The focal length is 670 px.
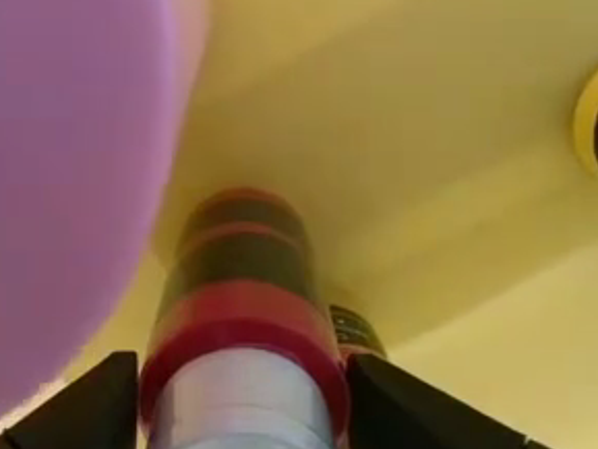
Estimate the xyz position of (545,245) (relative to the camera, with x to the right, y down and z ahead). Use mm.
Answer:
(63, 6, 188)

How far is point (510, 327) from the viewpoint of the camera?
195 mm

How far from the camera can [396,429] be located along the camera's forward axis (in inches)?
3.43

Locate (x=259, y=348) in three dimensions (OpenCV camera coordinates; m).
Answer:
(-0.006, 0.018, 0.097)

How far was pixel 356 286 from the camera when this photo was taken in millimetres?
185

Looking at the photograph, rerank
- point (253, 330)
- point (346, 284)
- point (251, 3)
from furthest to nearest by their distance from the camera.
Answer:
point (346, 284) → point (251, 3) → point (253, 330)

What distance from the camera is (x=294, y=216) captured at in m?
0.163

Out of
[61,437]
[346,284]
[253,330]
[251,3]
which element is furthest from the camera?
[346,284]

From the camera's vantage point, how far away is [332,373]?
3.89 inches

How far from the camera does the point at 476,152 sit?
0.178 m

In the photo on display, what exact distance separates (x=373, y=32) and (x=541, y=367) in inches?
4.12

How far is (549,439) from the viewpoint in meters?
0.208

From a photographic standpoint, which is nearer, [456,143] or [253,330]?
[253,330]

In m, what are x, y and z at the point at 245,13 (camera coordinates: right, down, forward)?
(-0.013, -0.049, 0.160)

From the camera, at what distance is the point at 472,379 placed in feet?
0.652

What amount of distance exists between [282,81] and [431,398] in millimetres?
97

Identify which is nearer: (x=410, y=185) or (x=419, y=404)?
(x=419, y=404)

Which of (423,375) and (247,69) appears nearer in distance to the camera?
(247,69)

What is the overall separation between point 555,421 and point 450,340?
4.3cm

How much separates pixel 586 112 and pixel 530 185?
0.022m

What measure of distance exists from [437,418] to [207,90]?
0.348 feet

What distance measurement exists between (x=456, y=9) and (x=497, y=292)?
7.4 cm

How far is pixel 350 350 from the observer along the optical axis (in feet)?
0.500
